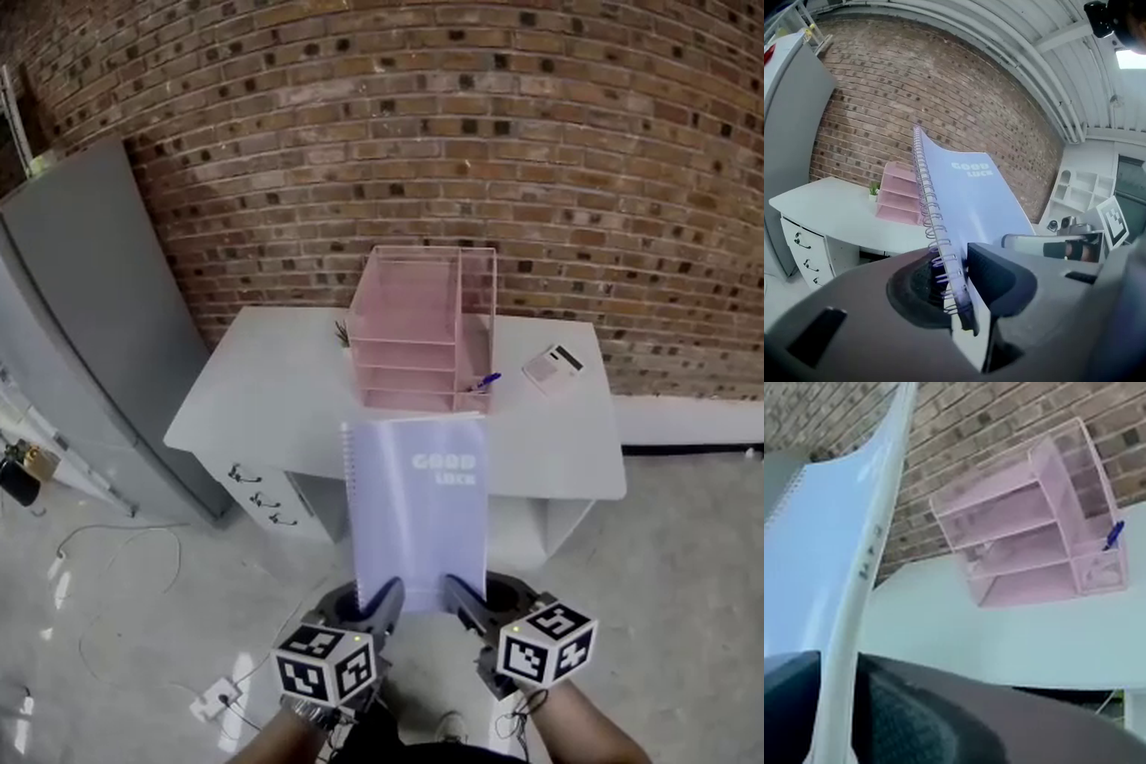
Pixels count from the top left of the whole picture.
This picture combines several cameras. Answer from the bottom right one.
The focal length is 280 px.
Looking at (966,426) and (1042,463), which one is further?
(966,426)

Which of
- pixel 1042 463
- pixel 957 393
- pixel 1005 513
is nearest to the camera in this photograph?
pixel 1042 463

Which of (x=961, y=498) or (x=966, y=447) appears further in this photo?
(x=966, y=447)

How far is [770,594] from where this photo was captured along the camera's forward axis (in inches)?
5.78

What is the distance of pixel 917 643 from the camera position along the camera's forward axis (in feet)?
2.208

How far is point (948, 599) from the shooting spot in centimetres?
81.7

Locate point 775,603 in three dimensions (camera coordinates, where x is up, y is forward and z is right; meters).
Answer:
(-0.022, 0.142, -0.102)

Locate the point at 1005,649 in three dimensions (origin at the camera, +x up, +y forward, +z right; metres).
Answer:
(-0.138, 0.544, 0.095)

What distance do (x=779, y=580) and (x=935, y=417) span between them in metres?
0.911

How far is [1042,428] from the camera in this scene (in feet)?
2.615

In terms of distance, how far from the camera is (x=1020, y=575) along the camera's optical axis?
734 mm

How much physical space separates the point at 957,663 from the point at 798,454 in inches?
44.15

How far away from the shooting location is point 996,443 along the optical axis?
2.849ft

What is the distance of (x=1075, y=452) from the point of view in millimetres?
800

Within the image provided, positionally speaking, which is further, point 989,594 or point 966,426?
point 966,426

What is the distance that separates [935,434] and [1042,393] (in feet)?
1.219

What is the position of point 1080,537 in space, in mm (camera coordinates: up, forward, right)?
(73, 677, 293)

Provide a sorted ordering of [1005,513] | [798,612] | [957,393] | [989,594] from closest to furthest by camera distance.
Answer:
1. [798,612]
2. [1005,513]
3. [989,594]
4. [957,393]

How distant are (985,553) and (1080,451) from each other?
1.454 ft

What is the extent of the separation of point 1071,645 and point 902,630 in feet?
1.403

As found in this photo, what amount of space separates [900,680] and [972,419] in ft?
3.032

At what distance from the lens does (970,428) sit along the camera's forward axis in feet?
2.848

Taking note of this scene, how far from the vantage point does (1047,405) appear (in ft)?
2.476
